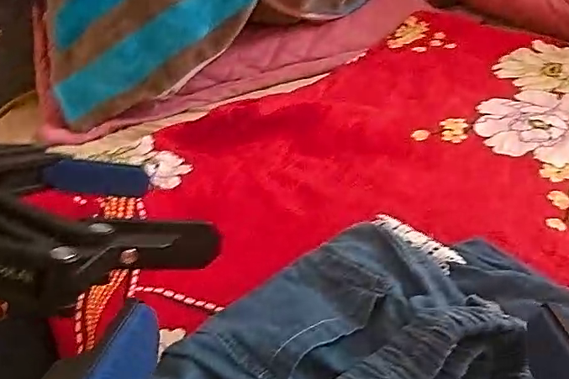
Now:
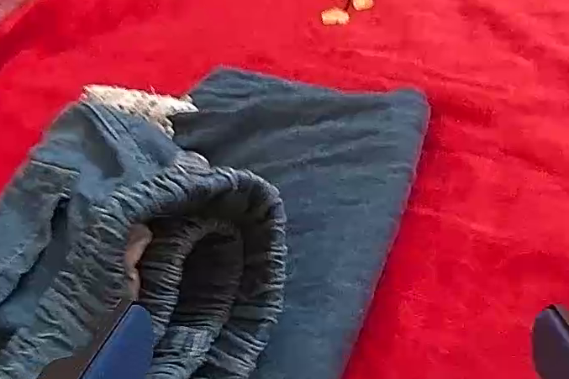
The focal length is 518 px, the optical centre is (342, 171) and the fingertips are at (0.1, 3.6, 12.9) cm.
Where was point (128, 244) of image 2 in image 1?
[451, 345]
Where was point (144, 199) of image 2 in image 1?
[469, 322]
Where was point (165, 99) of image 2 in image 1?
[443, 248]
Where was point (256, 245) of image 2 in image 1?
[508, 367]
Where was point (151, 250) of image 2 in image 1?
[454, 352]
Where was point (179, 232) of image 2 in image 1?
[473, 346]
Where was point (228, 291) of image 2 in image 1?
out of view
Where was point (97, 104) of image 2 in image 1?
[393, 233]
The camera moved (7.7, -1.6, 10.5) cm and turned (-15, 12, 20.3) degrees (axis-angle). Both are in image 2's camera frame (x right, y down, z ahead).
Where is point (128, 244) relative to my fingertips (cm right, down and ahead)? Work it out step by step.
Same point in image 1: (451, 345)
Lens distortion: too large to triangulate
Depth by eye ≈ 13.6 cm
Right of the camera ≈ -6.0 cm
Down from the camera ≈ 2.1 cm
Offset = (right, down, depth) - fingertips = (-6.0, 2.1, 13.6) - (0.1, 3.6, 12.9) = (-6.1, -1.5, 0.7) cm
Would the fingertips close on that exact spot? no
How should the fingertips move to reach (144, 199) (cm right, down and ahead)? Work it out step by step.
Same point in image 1: (469, 322)
Lens distortion: too large to triangulate
Depth by eye ≈ 14.1 cm
Right of the camera ≈ -5.7 cm
Down from the camera ≈ 0.8 cm
Offset = (right, down, depth) - fingertips = (-5.7, 0.8, 14.1) - (0.1, 3.6, 12.9) = (-5.8, -2.8, 1.2) cm
Would the fingertips close on that exact spot? no
